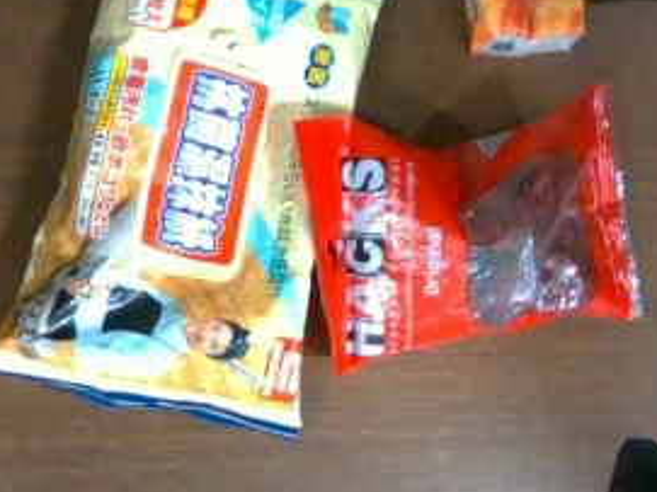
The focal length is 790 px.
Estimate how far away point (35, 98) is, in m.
0.366
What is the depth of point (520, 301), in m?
0.337
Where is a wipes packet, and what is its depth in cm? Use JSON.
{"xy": [158, 318], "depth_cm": 32.2}
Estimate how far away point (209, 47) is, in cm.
34.5
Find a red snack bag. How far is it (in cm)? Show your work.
Pixel: (471, 236)
Edge pixels: (319, 247), (621, 201)
Size in the image = √((621 - 319)² + (247 - 201)²) = 305 px
True size ≈ 12.8 cm
Distance = focal length · true size / size in the image = 790 · 12.8 / 305 = 33.2 cm
